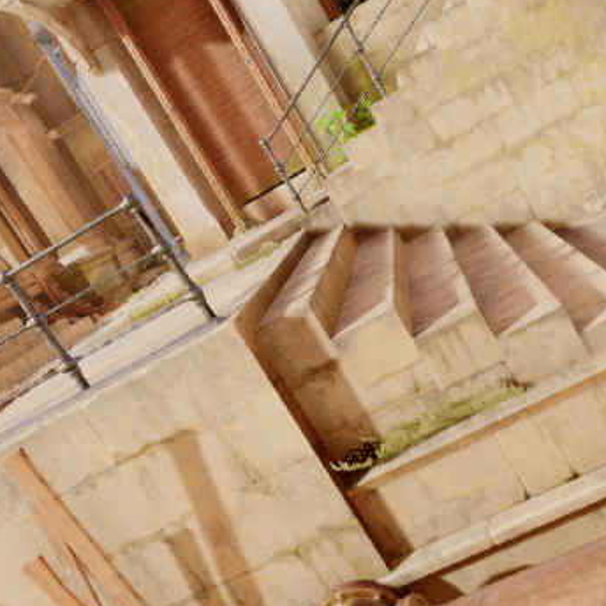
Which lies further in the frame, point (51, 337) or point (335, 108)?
point (335, 108)

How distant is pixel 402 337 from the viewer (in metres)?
3.69

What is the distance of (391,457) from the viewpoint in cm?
391

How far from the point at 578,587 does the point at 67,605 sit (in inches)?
124

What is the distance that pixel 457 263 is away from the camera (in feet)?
15.0

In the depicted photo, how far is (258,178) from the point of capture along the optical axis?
9184 mm

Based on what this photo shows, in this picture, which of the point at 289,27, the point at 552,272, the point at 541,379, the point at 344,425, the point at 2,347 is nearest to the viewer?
the point at 541,379

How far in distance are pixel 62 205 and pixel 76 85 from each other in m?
5.58

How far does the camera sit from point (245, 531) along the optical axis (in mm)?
4099

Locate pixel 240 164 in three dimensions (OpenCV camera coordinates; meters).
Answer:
(-0.99, -2.30, 9.17)

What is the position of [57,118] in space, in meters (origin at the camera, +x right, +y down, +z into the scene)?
(-6.48, -4.98, 15.23)

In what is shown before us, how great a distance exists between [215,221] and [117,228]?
7449 millimetres

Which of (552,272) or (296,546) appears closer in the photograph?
(296,546)

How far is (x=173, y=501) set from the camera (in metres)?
4.11

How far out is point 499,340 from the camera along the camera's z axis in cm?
359

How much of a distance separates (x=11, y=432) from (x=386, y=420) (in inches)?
103

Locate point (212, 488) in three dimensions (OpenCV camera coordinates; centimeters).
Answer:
(-58, 121, 403)

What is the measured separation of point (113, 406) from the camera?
3946mm

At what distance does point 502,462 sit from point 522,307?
40.4 inches

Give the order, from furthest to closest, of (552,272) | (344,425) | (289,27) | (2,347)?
(2,347) > (289,27) > (552,272) > (344,425)

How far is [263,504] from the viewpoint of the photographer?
4012mm

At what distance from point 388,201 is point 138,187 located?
5.08 metres
